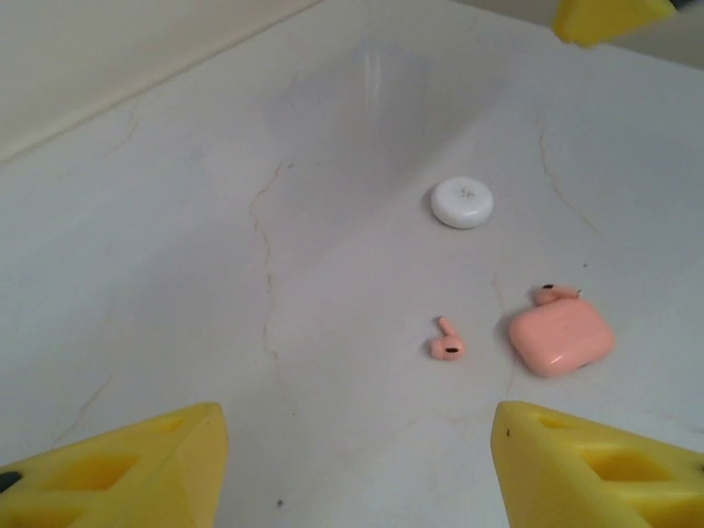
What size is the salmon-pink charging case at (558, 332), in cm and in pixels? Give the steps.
Actual span ≈ 4.4 cm
Edges: (538, 306), (583, 366)
Apparent span = √((583 - 538)² + (366 - 306)²) = 75 px
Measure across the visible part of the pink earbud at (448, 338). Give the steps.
Actual span ≈ 1.7 cm
Edges: (433, 338), (461, 338)
Apparent span = 461 - 433 = 28 px
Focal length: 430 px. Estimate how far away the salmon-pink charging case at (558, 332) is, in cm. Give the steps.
Distance from the camera = focal length · actual span / apparent span = 430 · 4.4 / 75 = 25.2 cm
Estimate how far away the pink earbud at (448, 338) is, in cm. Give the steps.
Distance from the camera = focal length · actual span / apparent span = 430 · 1.7 / 28 = 26.1 cm
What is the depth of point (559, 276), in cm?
31.8
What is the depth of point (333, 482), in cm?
23.7
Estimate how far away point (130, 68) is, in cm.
49.8
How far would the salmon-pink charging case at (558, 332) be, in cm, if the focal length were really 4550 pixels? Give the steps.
Distance from the camera = focal length · actual span / apparent span = 4550 · 4.4 / 75 = 266.9 cm
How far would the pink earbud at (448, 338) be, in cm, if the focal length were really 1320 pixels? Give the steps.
Distance from the camera = focal length · actual span / apparent span = 1320 · 1.7 / 28 = 80.1 cm
